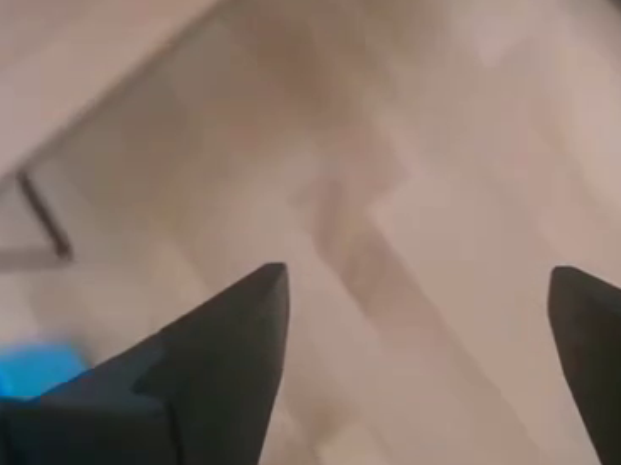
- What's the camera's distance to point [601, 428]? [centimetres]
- ~8.5 centimetres
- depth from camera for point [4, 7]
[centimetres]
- ~32.7 centimetres
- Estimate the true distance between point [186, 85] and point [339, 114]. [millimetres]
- ~130 millimetres
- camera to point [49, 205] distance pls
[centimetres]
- ~48.5 centimetres
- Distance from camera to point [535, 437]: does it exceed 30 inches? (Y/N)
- N
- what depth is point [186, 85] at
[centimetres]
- ~45.6 centimetres
